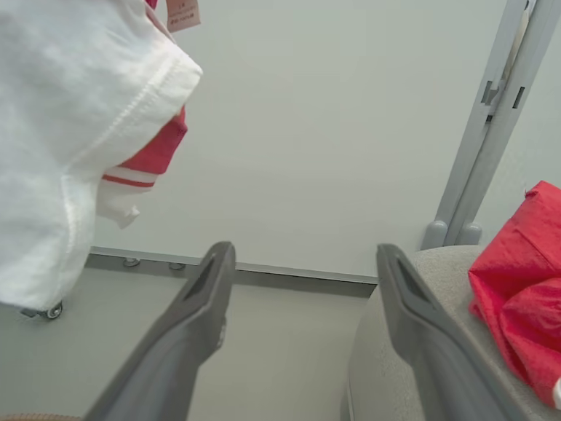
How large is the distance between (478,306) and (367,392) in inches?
6.94

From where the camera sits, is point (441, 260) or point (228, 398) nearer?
point (441, 260)

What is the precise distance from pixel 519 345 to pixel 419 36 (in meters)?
0.479

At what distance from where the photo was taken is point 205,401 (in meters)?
0.581

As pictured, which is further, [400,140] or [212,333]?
[400,140]

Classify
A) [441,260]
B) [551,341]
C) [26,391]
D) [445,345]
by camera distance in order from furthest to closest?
[26,391] → [441,260] → [551,341] → [445,345]

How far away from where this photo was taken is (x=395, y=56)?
56.9cm

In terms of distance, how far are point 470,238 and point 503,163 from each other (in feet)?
0.519

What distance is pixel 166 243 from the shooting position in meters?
0.776

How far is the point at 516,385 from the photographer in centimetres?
25.4

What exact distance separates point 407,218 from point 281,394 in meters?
0.403

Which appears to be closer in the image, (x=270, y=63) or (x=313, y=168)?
(x=270, y=63)

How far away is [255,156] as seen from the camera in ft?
2.185

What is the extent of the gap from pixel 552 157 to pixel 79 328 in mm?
943

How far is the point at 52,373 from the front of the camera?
605 millimetres

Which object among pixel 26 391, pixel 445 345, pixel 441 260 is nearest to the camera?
pixel 445 345

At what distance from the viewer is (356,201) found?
69.3 cm

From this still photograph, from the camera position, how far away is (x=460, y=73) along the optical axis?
572 mm

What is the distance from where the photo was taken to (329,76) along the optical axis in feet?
1.940

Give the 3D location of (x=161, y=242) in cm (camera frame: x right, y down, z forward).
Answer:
(-25.6, 7.1, 77.7)

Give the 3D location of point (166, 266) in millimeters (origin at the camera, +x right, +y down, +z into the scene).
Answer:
(-277, 139, 877)

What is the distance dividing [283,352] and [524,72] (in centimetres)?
64.5

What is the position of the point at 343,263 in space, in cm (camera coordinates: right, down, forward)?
(13.6, 11.5, 76.3)
